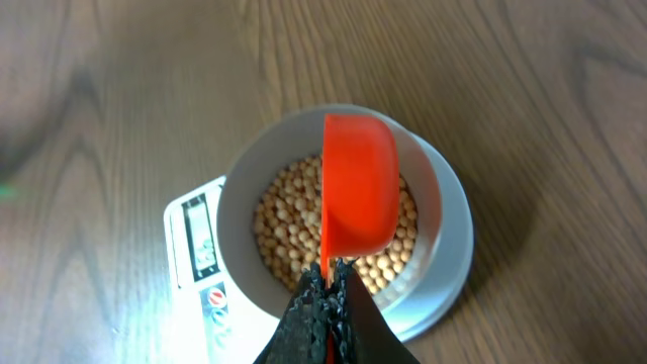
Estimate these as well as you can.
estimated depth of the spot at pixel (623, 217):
206 mm
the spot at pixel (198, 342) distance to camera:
226 mm
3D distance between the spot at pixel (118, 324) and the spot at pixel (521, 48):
398 mm
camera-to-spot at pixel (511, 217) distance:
222 mm
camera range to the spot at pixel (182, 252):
255 mm
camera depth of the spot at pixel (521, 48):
267 mm
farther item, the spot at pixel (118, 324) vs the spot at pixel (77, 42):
The spot at pixel (77, 42)
